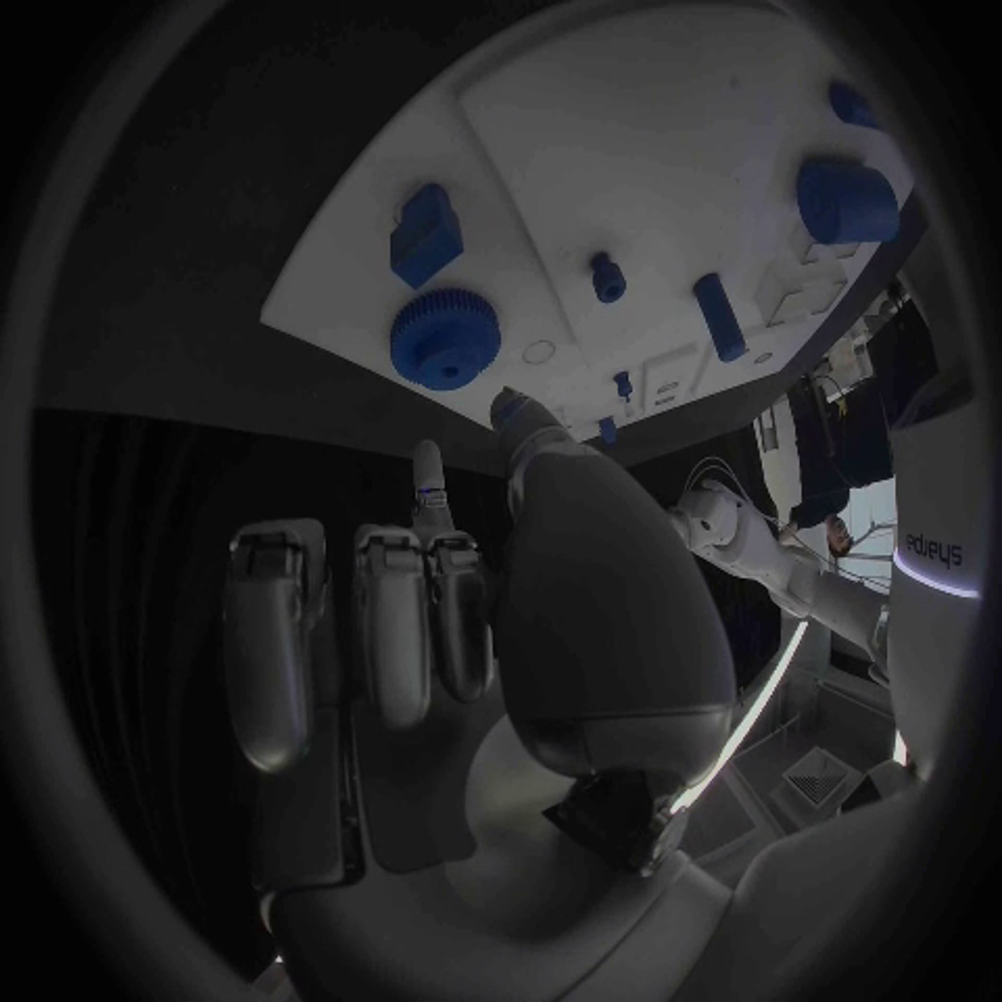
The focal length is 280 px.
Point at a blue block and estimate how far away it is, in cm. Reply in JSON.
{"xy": [428, 234], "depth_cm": 6.7}
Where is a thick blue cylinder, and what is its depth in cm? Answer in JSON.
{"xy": [710, 297], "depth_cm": 10.4}
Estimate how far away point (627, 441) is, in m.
0.47
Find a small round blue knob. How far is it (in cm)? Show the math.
Location: (606, 276)
Edge pixels: (598, 256), (615, 299)
Size in pixels = √((615 - 598)² + (299 - 256)²) = 46 px
Physical size ≈ 1.6 cm
Distance from the camera = focal length × physical size / size in pixels = 280 × 1.6 / 46 = 9.7 cm
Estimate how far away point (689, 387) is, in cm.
26.9
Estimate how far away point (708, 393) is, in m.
0.30
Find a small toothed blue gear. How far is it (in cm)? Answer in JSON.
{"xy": [443, 339], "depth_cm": 12.2}
